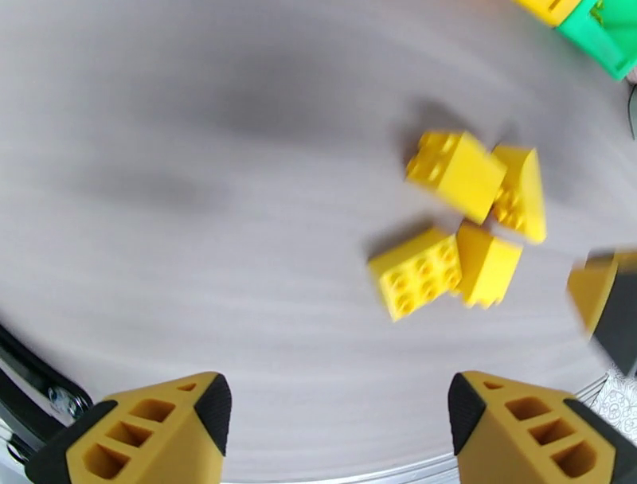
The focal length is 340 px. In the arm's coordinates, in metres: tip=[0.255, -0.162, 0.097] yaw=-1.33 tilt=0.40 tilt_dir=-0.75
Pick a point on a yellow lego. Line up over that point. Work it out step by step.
Yellow lego: pixel (452, 165)
Going straight down, the gripper lands at: (274, 285)
Offset right in the image ~ 0.080 m
Offset up in the image ~ 0.064 m
Image right, in the arm's axes = (cos(yaw), sin(yaw)) = (cos(-1.33), sin(-1.33)) = (0.238, -0.971)
Image up, in the arm's axes = (-sin(yaw), cos(yaw)) = (0.971, 0.238)
Move = offset right * image right + offset up * image up = 0.080 * (0.238, -0.971) + 0.064 * (0.971, 0.238) = (0.081, -0.062) m
Goal = tip + move = (0.255, -0.162) + (0.081, -0.062) = (0.336, -0.224) m
Length of the move = sqrt(0.081**2 + (-0.062)**2) = 0.102 m
Lined up already (within 0.02 m)? 0.102 >= 0.02, so no
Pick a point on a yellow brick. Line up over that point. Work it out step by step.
Yellow brick: pixel (490, 259)
Going straight down, the gripper lands at: (274, 285)
Offset right in the image ~ 0.116 m
Offset up in the image ~ 0.012 m
Image right, in the arm's axes = (cos(yaw), sin(yaw)) = (cos(-1.33), sin(-1.33)) = (0.238, -0.971)
Image up, in the arm's axes = (-sin(yaw), cos(yaw)) = (0.971, 0.238)
Move = offset right * image right + offset up * image up = 0.116 * (0.238, -0.971) + 0.012 * (0.971, 0.238) = (0.039, -0.110) m
Goal = tip + move = (0.255, -0.162) + (0.039, -0.110) = (0.294, -0.272) m
Length of the move = sqrt(0.039**2 + (-0.110)**2) = 0.117 m
Lined up already (within 0.02 m)? 0.117 >= 0.02, so no
